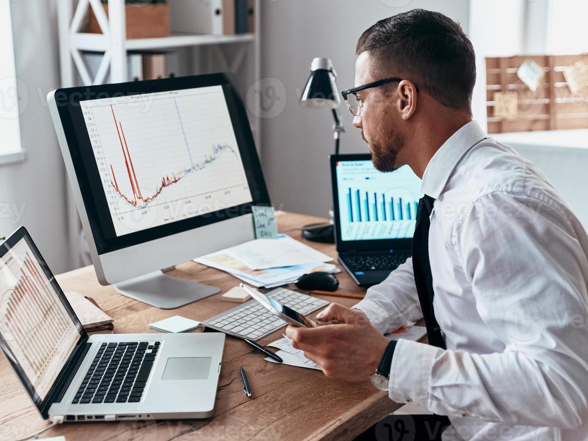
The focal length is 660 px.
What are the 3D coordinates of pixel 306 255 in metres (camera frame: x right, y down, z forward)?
(0.03, 0.09, 1.78)

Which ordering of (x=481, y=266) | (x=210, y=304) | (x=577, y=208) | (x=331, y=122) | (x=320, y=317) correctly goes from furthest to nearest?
(x=331, y=122) → (x=577, y=208) → (x=210, y=304) → (x=320, y=317) → (x=481, y=266)

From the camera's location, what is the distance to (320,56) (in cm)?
298

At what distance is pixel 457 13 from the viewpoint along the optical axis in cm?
251

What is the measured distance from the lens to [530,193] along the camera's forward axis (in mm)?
991

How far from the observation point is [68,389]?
1029 millimetres

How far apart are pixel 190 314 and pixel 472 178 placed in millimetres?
654

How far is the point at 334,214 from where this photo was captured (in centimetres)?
176

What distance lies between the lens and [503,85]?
8.25 feet

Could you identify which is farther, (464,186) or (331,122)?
(331,122)

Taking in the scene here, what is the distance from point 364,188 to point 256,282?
419mm

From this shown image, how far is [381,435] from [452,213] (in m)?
0.57

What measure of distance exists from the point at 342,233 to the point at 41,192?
54.7 inches

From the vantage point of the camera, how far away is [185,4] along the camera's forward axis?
2863 mm

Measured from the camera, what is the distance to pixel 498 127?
256 cm

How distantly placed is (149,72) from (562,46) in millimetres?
1624

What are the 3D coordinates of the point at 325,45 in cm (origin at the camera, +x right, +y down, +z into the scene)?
(14, -77, 292)

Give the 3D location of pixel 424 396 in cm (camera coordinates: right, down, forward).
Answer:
(19, 26, 97)

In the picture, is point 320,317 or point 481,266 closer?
point 481,266

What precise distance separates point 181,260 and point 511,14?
1.76 meters

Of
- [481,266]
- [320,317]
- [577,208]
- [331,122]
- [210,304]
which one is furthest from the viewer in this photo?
[331,122]

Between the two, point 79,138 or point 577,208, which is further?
point 577,208

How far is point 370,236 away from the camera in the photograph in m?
1.78
